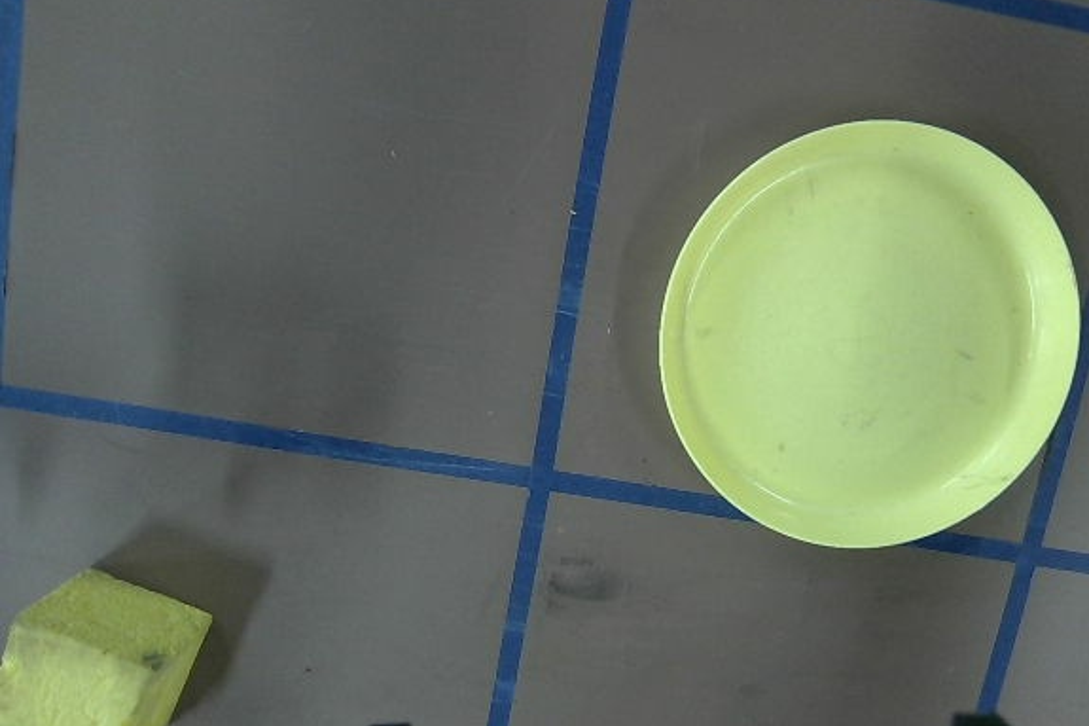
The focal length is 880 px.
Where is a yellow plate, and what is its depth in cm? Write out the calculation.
Location: (868, 317)
Endpoints: (716, 487), (1023, 180)
Size in the image = sqrt((1023 - 716)**2 + (487 - 180)**2) = 434 px
True size ~ 18.3 cm
Depth = focal length * true size / size in the image = 880 * 18.3 / 434 = 37.1 cm
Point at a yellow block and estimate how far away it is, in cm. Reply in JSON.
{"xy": [99, 658], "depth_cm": 34.1}
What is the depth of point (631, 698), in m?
0.420
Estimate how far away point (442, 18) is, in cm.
35.7
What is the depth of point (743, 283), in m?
0.379
